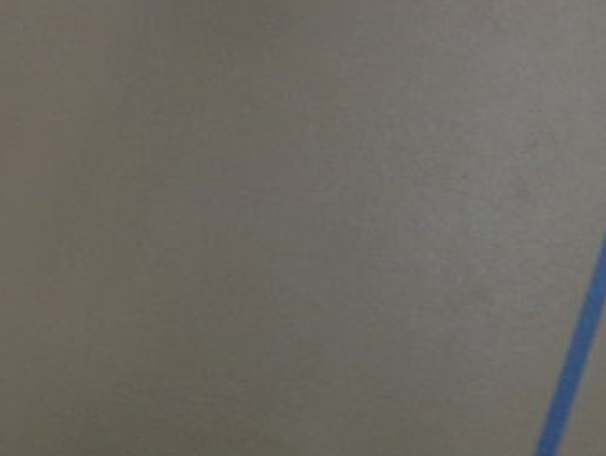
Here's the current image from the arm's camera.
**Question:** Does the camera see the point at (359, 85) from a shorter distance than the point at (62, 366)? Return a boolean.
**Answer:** False

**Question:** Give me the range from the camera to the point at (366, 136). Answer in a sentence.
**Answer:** The distance between the lens and the point at (366, 136) is 46.5 cm.

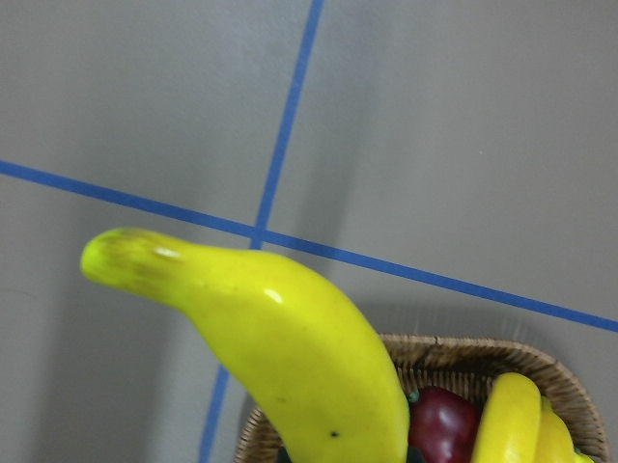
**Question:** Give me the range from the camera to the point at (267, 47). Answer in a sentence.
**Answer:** The distance between the lens and the point at (267, 47) is 37.9 cm.

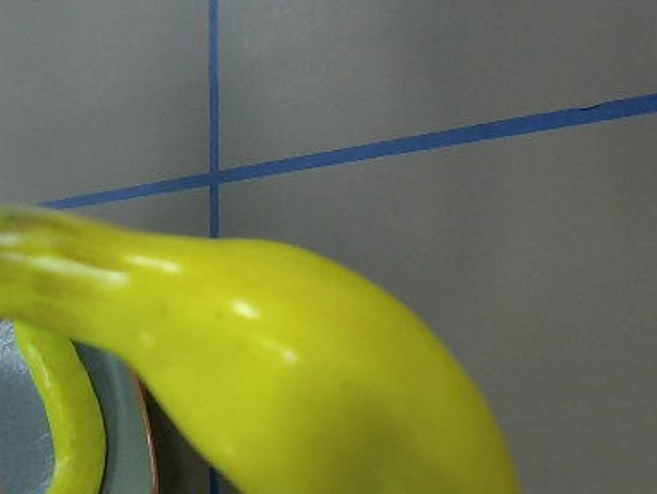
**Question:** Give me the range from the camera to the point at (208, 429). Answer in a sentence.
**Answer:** The distance between the lens and the point at (208, 429) is 14.8 cm.

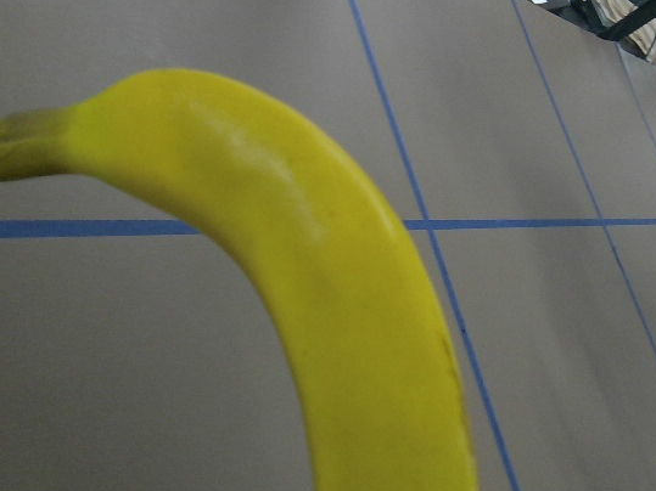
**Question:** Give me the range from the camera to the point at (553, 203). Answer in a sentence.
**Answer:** The distance between the lens and the point at (553, 203) is 71.7 cm.

